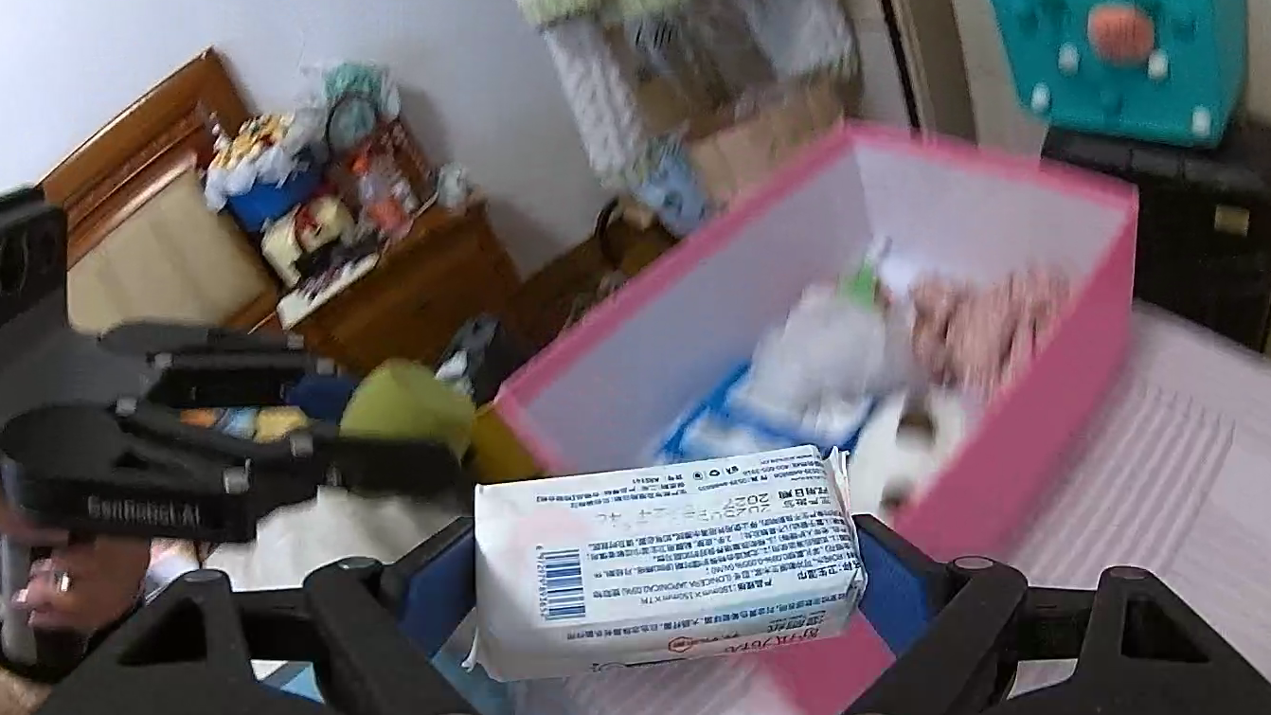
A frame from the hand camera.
Would a 9 cm slot accommodate the white tissue pack widthwise?

Yes

What's the distance to the white tissue pack from the camera position?

The white tissue pack sits about 12.9 cm away.

Could you figure out which of the pink box and the teal bag is farther away?

The teal bag, it's more distant.

Length of the white tissue pack (longest side)?

7.3 cm.

